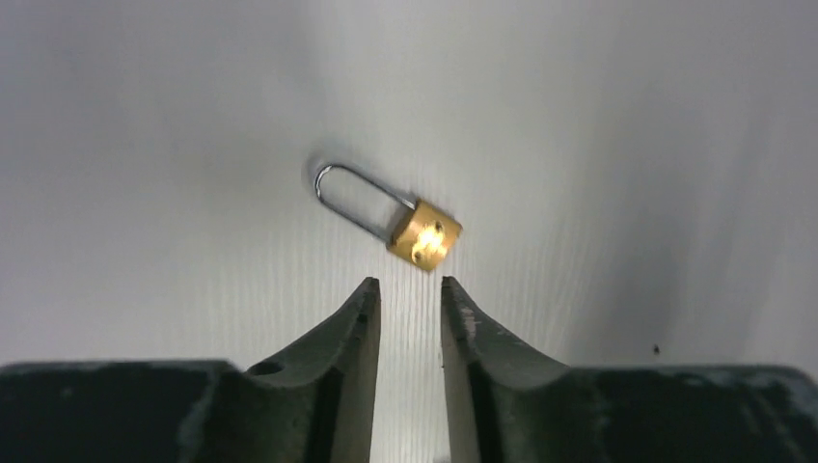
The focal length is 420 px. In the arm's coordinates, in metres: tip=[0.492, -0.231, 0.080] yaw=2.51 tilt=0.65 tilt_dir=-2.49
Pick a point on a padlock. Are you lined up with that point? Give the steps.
Padlock: pixel (422, 238)
Where the gripper would land if it went straight down: (385, 238)
Offset right in the picture ≈ 0.017 m
Offset up in the picture ≈ 0.002 m
Picture right, in the arm's axes = (cos(yaw), sin(yaw)) = (cos(2.51), sin(2.51)) = (-0.807, 0.590)
Picture up, in the arm's axes = (-sin(yaw), cos(yaw)) = (-0.590, -0.807)
Move = offset right × picture right + offset up × picture up = 0.017 × (-0.807, 0.590) + 0.002 × (-0.590, -0.807) = (-0.015, 0.008) m
Target = tip + move = (0.492, -0.231) + (-0.015, 0.008) = (0.477, -0.223) m
Length of the move = √((-0.015)² + 0.008²) = 0.017 m
Lined up (within 0.02 m)? 0.017 < 0.02, so yes
